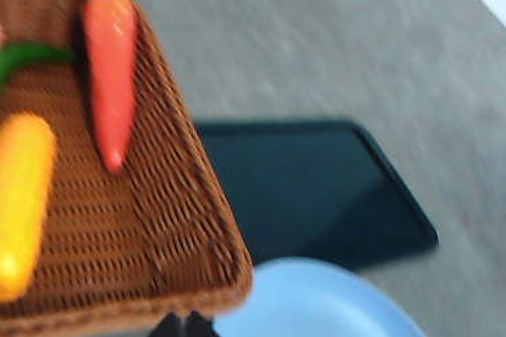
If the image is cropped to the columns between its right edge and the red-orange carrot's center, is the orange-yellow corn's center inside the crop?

no

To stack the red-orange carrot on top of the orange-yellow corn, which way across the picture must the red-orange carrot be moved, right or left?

left

